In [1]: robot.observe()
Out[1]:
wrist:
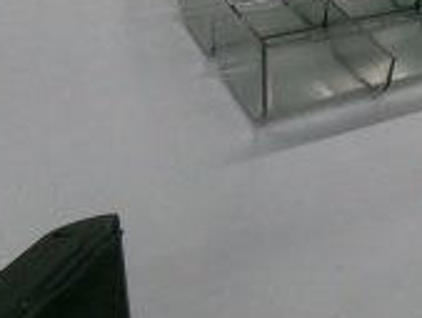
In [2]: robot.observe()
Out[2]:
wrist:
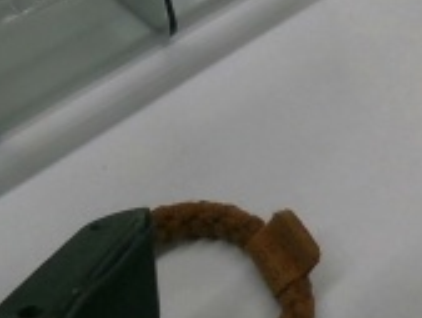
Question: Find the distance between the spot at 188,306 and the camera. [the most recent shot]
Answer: approximately 124 millimetres

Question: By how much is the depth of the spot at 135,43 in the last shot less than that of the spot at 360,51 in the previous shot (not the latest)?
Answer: 48 millimetres

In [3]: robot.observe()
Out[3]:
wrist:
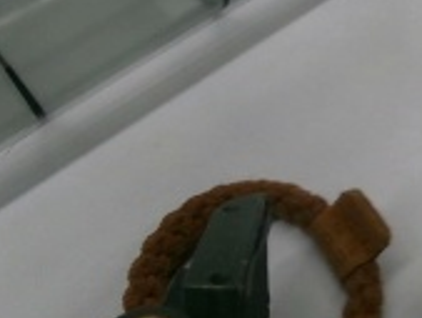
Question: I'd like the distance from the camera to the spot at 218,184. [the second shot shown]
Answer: approximately 143 millimetres

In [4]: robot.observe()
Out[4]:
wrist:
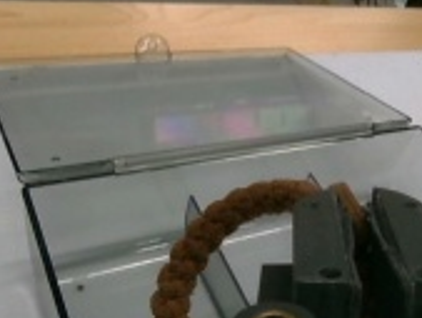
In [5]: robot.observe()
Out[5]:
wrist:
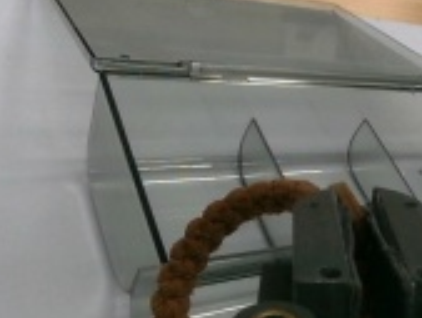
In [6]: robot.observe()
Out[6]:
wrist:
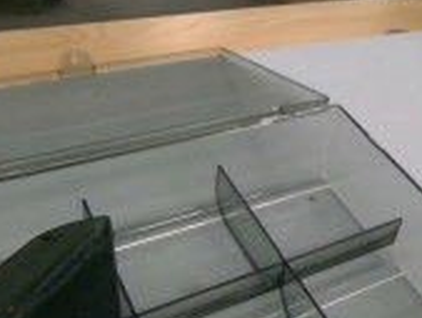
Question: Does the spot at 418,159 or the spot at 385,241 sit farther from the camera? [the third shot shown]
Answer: the spot at 418,159

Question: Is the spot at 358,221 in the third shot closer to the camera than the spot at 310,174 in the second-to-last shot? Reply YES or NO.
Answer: YES

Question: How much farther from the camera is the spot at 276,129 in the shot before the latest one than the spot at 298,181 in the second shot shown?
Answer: 89 millimetres

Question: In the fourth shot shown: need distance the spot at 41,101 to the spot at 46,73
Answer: approximately 38 millimetres

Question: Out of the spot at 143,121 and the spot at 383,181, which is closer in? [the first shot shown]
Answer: the spot at 383,181

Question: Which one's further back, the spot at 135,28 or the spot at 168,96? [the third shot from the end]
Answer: the spot at 135,28

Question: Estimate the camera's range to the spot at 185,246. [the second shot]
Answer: approximately 133 millimetres

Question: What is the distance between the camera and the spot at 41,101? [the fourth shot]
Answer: approximately 256 millimetres

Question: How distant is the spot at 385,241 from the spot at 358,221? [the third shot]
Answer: approximately 7 millimetres

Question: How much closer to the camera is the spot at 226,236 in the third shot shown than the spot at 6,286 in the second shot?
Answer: 54 millimetres

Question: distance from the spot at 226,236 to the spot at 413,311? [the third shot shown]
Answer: approximately 52 millimetres

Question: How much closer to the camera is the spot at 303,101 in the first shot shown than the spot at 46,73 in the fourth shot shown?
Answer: 60 millimetres

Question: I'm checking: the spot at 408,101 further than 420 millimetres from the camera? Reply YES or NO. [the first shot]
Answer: NO

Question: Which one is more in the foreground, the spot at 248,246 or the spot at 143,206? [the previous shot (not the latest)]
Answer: the spot at 143,206

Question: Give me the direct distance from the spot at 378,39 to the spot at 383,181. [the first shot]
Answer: approximately 59 millimetres

